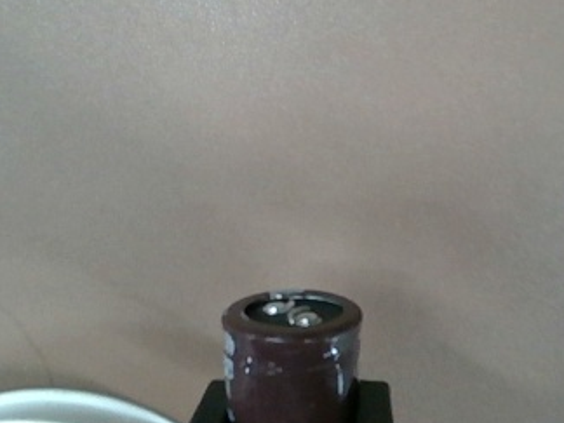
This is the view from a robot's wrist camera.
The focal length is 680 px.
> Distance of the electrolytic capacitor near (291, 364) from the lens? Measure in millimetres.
130 millimetres
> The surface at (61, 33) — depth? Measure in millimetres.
211 millimetres
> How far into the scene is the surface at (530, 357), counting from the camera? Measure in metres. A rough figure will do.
0.21 metres
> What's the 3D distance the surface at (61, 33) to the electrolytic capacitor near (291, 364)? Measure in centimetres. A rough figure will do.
14 centimetres
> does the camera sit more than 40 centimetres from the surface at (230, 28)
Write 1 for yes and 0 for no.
0
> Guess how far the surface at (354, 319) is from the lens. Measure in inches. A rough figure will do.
5 inches
